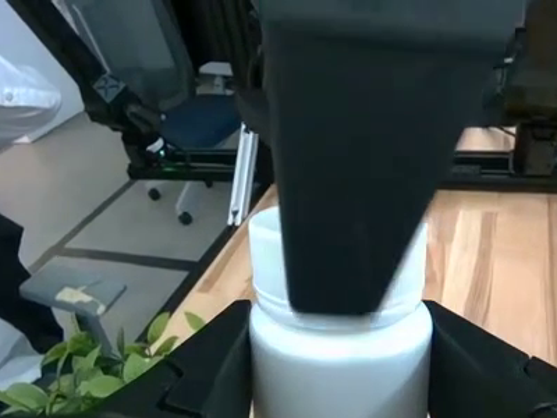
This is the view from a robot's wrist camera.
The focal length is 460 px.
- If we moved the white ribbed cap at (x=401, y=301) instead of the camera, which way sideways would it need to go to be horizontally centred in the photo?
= left
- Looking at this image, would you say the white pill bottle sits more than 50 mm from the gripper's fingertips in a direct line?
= no
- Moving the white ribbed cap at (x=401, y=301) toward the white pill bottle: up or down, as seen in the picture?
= down
